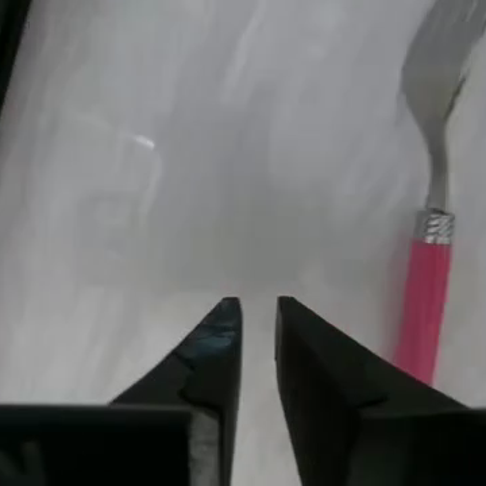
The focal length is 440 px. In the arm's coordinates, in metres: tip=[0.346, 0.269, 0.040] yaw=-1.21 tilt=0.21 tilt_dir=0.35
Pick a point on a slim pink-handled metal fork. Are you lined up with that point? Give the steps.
Slim pink-handled metal fork: at (450, 31)
Spot straight below the gripper: (247, 292)
Gap right in the image ≈ 0.058 m
Gap up in the image ≈ 0.077 m
Image right, in the arm's axes = (cos(yaw), sin(yaw)) = (cos(-1.21), sin(-1.21)) = (0.353, -0.936)
Image up, in the arm's axes = (-sin(yaw), cos(yaw)) = (0.936, 0.353)
Move = gap right × image right + gap up × image up = 0.058 × (0.353, -0.936) + 0.077 × (0.936, 0.353) = (0.093, -0.027) m
New position = tip + move = (0.346, 0.269) + (0.093, -0.027) = (0.439, 0.242) m
Length of the move = √(0.093² + (-0.027)²) = 0.097 m
Lined up (within 0.02 m)? 0.097 ≥ 0.02, so no
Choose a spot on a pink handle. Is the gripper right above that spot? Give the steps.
Pink handle: at (429, 254)
Spot straight below the gripper: (247, 292)
Gap right in the image ≈ 0.056 m
Gap up in the image ≈ 0.013 m
Image right, in the arm's axes = (cos(yaw), sin(yaw)) = (cos(-1.21), sin(-1.21)) = (0.353, -0.936)
Image up, in the arm's axes = (-sin(yaw), cos(yaw)) = (0.936, 0.353)
Move = gap right × image right + gap up × image up = 0.056 × (0.353, -0.936) + 0.013 × (0.936, 0.353) = (0.032, -0.048) m
New position = tip + move = (0.346, 0.269) + (0.032, -0.048) = (0.378, 0.221) m
Length of the move = √(0.032² + (-0.048)²) = 0.058 m
Lined up (within 0.02 m)? 0.058 ≥ 0.02, so no
